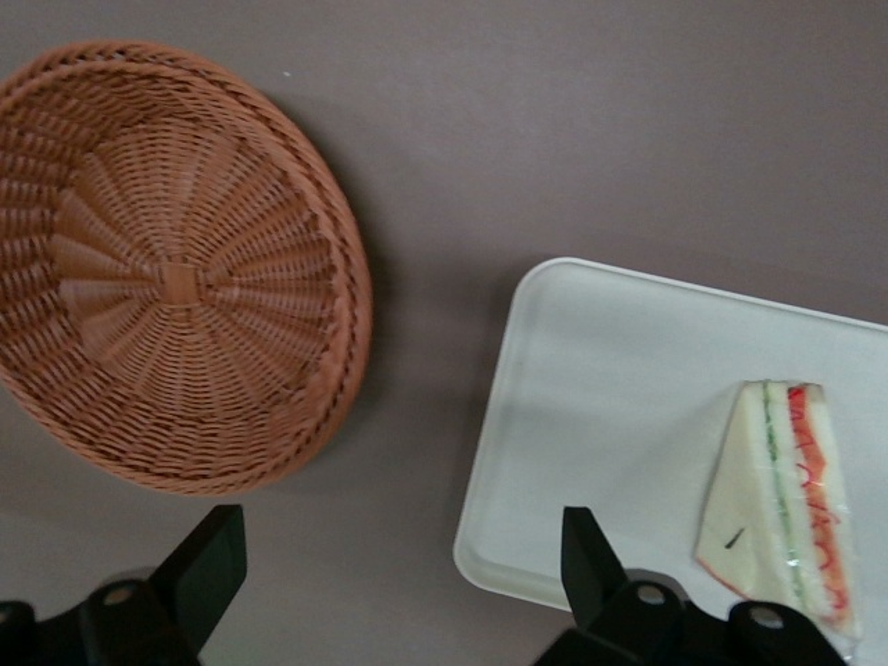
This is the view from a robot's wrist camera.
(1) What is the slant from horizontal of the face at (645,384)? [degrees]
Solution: About 0°.
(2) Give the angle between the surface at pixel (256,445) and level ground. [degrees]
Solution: About 60°.
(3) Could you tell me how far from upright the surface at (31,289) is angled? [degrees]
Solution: About 32°.
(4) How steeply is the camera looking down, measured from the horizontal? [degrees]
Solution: About 72°.
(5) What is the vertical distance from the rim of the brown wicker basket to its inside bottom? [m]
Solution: About 0.046 metres.
